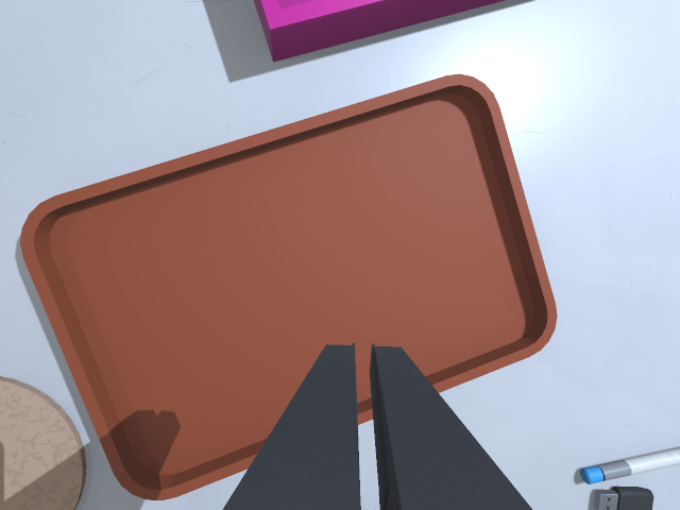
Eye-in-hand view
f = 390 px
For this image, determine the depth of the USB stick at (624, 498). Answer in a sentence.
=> The depth at the USB stick at (624, 498) is 0.238m.
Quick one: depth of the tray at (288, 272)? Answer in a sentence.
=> The tray at (288, 272) sits 0.208m from the camera.
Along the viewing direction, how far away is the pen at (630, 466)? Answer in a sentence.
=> The distance between the camera and the pen at (630, 466) comes out to 0.237m.
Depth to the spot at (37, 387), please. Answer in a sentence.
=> The spot at (37, 387) appears at a camera distance of 0.198m.
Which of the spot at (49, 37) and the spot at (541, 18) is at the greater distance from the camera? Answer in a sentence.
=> Comparing the spot at (541, 18) and the spot at (49, 37), the more distant object is the spot at (541, 18).
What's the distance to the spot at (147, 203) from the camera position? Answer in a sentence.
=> In this image, the depth of the spot at (147, 203) is roughly 0.197m.
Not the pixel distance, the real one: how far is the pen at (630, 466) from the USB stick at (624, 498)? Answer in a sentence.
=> The actual distance between the pen at (630, 466) and the USB stick at (624, 498) is close to 0.020m.
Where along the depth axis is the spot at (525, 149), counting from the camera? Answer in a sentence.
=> From where the picture was taken, the spot at (525, 149) is about 0.225m away.
